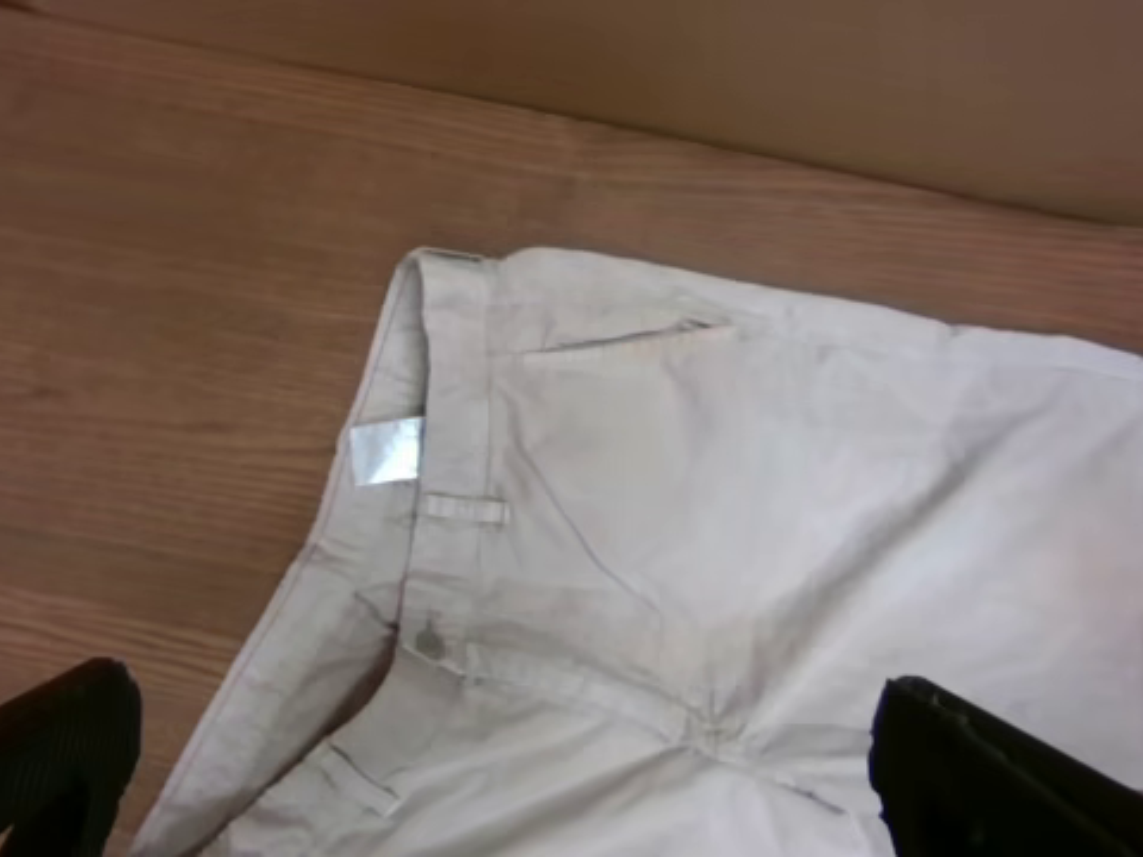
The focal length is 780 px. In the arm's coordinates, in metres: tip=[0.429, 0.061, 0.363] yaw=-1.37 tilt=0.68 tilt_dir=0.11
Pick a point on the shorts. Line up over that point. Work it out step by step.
Shorts: at (770, 498)
Going straight down, the gripper lands at: (463, 627)
Gap right in the image ≈ 0.188 m
Gap up in the image ≈ 0.078 m
Image right, in the arm's axes = (cos(yaw), sin(yaw)) = (cos(-1.37), sin(-1.37)) = (0.199, -0.980)
Image up, in the arm's axes = (-sin(yaw), cos(yaw)) = (0.980, 0.199)
Move = gap right × image right + gap up × image up = 0.188 × (0.199, -0.980) + 0.078 × (0.980, 0.199) = (0.114, -0.169) m
Goal = tip + move = (0.429, 0.061) + (0.114, -0.169) = (0.543, -0.108) m
Distance to move = √(0.114² + (-0.169)²) = 0.204 m
Lined up already (within 0.02 m)? 0.204 ≥ 0.02, so no
